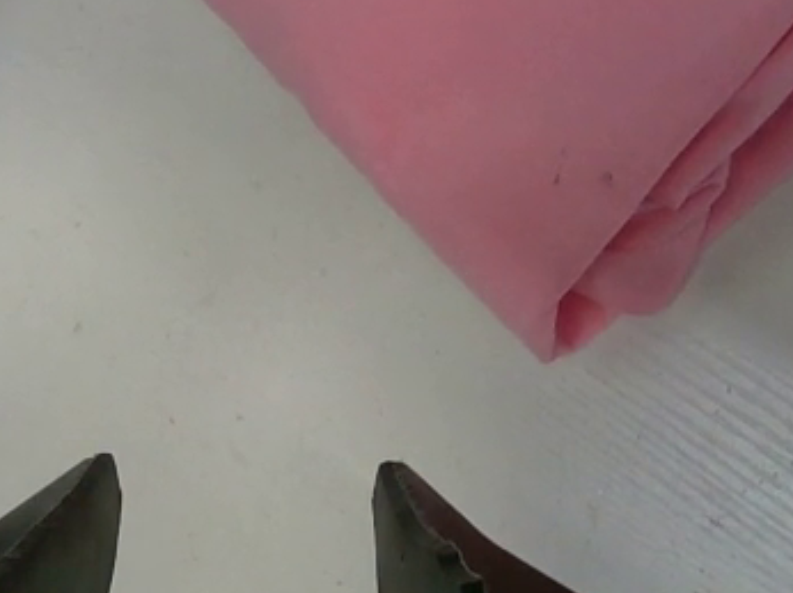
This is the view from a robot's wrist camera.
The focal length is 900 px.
**gripper has to go left to reach the pink cloth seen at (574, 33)?**
nope

**What is the depth gap between the gripper fingertips and the pink cloth, along the approach direction only? (Unit: centimetres)**
Moving straight along its axis, the tool tip reaches the level of the pink cloth after 11.2 centimetres.

